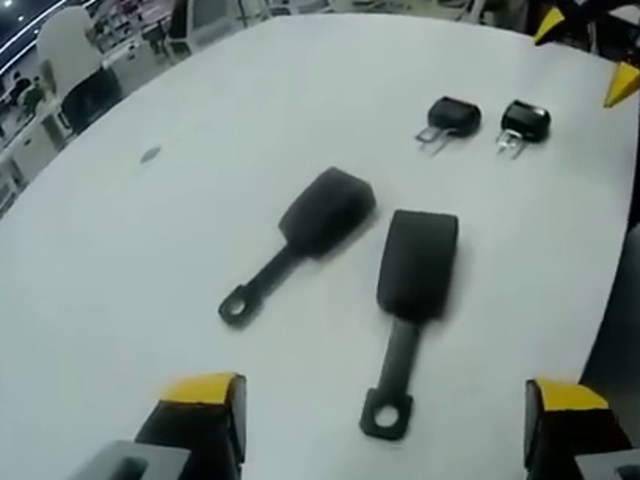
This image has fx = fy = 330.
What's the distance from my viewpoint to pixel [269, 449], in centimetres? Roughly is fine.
18 centimetres

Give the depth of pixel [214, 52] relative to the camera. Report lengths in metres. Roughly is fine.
0.80 metres

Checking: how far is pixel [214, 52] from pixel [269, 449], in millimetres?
943 millimetres

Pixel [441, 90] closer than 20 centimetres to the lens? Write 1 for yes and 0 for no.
0

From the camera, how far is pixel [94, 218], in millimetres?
404 millimetres

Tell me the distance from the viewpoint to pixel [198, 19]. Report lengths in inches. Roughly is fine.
77 inches

